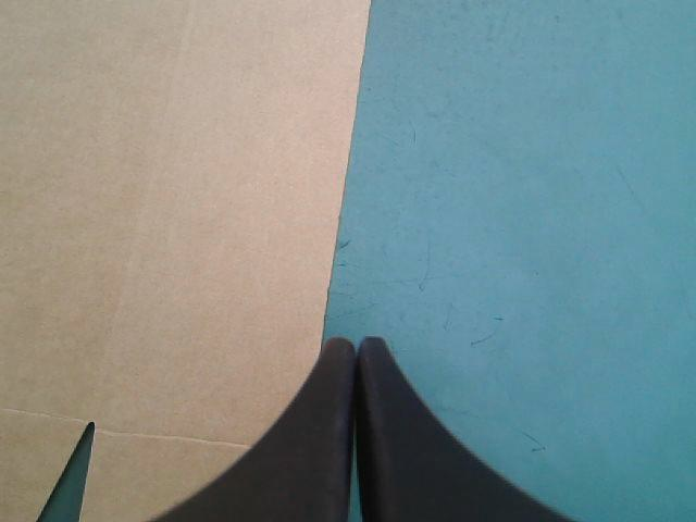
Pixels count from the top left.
Question: Please report the distance between the lens and the board seen at (x=164, y=218). (Unit: millimetres) Leave out the unit.
Answer: 278

Question: Please report the distance between the lens and the surface at (x=214, y=285). (Unit: millimetres) Leave out the unit.
Answer: 272

Question: Please report the distance between the lens and the surface at (x=628, y=245). (Unit: millimetres) Leave out the unit.
Answer: 291

Question: Please report the distance between the lens and the surface at (x=561, y=352). (Unit: millimetres) Leave out the unit.
Answer: 276

Question: Please report the distance between the lens and the surface at (x=200, y=154). (Unit: millimetres) Leave out the unit.
Answer: 287

